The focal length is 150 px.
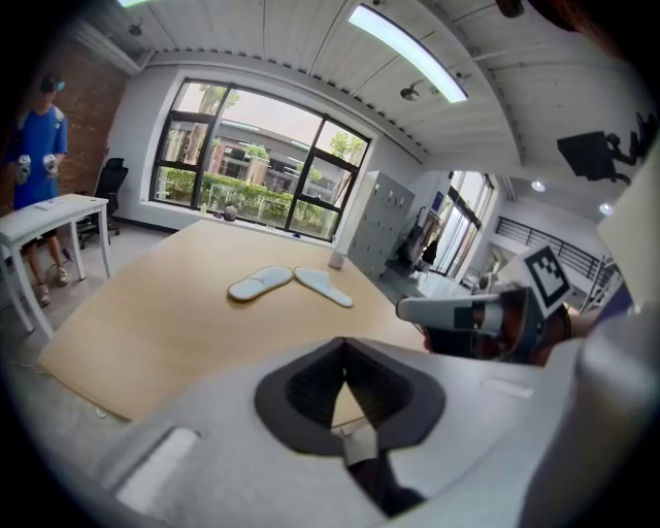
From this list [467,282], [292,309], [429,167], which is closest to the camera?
[292,309]

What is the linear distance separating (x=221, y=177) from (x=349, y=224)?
7.553 ft

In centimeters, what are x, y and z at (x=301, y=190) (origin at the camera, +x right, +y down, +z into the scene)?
(-58.3, -121.0, 248.8)

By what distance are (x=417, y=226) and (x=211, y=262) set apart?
338.2 centimetres

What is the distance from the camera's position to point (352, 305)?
53.9 cm

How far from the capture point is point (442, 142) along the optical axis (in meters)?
1.956

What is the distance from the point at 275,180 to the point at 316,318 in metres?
2.664

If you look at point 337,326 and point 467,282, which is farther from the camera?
point 467,282

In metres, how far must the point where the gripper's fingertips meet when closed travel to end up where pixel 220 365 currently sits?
0.261

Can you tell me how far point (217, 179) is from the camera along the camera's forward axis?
6.609ft

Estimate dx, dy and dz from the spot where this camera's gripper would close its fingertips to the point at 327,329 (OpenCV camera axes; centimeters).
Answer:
(-3.0, 13.0, 28.4)

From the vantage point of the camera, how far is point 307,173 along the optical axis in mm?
2399

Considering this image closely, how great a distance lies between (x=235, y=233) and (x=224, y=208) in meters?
2.123

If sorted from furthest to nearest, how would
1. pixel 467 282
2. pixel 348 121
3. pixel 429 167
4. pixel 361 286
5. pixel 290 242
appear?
1. pixel 467 282
2. pixel 429 167
3. pixel 348 121
4. pixel 290 242
5. pixel 361 286

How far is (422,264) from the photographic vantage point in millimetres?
3489

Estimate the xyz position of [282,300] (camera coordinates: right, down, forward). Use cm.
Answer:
(-15.8, 11.7, 43.5)

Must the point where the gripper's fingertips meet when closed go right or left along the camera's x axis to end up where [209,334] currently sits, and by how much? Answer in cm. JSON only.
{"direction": "left", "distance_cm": 25.9}

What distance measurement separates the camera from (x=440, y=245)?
4313 millimetres

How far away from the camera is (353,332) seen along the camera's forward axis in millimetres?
414

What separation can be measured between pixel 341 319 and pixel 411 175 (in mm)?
3327

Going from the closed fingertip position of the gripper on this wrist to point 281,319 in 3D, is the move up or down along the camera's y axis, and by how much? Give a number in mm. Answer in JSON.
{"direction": "down", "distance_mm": 95}

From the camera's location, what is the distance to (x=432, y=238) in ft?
10.648

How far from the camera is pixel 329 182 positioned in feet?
8.668

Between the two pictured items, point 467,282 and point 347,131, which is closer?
point 347,131

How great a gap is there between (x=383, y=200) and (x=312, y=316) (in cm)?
231.3

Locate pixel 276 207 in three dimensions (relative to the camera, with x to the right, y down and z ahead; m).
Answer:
(-1.038, -0.939, 2.565)
